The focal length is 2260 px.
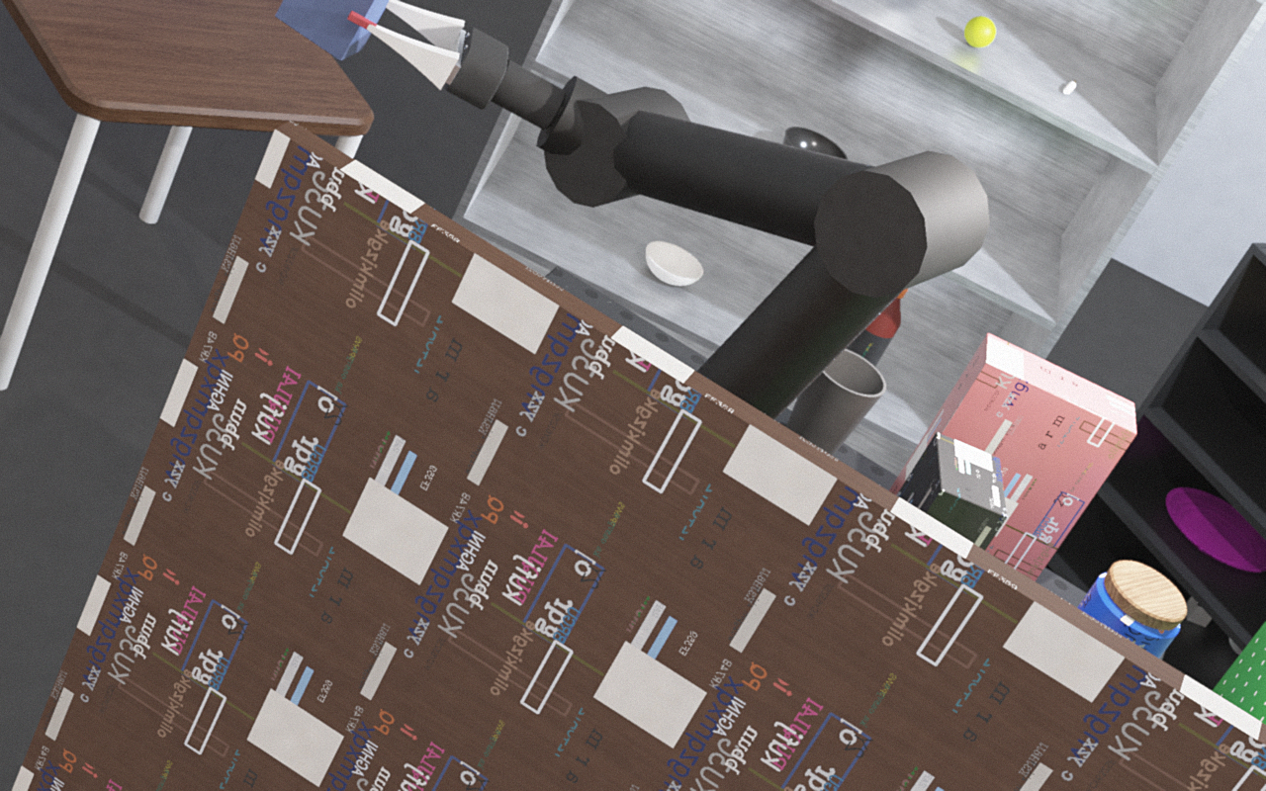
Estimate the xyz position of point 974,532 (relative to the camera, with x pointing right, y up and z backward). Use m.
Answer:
(0.304, -0.122, -2.014)

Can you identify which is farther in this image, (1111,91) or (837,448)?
(1111,91)

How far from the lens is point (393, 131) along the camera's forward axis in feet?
13.10

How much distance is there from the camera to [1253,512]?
3186 mm

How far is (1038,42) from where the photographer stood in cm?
322.1

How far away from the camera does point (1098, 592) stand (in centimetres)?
209.8

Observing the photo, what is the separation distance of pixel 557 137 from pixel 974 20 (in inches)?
43.64

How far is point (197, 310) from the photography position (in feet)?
10.84

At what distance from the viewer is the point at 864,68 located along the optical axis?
3.35 metres

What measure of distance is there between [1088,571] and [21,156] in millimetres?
1745

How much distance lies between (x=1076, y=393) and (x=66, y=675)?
3.358ft

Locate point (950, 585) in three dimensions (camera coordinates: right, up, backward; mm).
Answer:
(185, -111, -1319)

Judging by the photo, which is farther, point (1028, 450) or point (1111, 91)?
point (1111, 91)

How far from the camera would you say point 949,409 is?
7.216ft

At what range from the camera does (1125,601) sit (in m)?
2.07

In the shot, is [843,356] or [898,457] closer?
[843,356]

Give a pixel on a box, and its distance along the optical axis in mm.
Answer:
[1034, 444], 2178 mm

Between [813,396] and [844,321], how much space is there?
40.0 centimetres
